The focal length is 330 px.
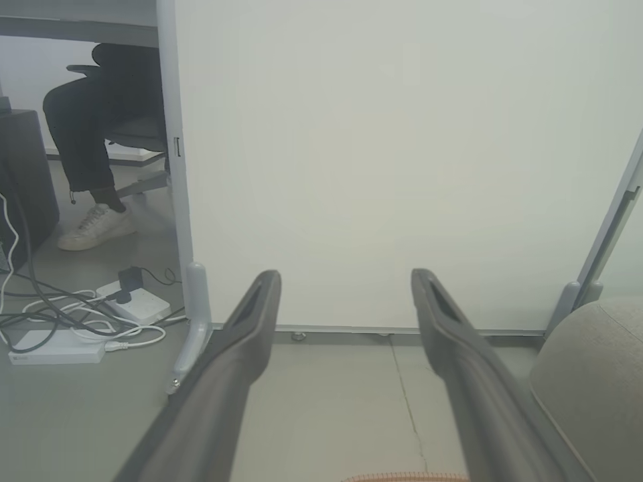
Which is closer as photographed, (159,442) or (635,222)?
(159,442)

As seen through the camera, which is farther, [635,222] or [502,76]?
[635,222]

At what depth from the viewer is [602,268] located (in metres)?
0.794

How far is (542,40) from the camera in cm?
58.1

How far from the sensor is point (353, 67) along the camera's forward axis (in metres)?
0.599

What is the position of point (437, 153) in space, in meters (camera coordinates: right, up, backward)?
(0.240, 0.181, -0.666)

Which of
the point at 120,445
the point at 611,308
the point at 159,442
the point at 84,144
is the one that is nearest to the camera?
the point at 159,442

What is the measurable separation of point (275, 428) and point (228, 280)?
33.6 centimetres

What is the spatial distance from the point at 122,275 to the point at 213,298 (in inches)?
15.68

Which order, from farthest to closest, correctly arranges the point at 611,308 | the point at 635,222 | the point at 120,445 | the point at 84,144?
the point at 84,144
the point at 635,222
the point at 120,445
the point at 611,308

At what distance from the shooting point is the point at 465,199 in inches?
27.92

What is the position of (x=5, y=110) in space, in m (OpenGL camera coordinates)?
(-1.106, 0.457, -1.198)

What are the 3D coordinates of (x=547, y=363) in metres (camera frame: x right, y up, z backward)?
(0.441, -0.239, -0.582)

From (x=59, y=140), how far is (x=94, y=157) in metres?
0.112

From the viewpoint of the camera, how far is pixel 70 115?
1164 mm

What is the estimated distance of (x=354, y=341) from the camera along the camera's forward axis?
908 mm

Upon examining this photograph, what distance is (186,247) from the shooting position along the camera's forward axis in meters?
0.735

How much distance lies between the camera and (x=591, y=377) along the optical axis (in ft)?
1.569

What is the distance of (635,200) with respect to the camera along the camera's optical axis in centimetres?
71.8

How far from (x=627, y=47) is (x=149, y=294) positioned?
1331 mm

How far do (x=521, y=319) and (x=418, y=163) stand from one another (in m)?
0.556

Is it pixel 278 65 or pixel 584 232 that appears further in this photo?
pixel 584 232

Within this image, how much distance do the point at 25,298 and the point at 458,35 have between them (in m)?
1.300
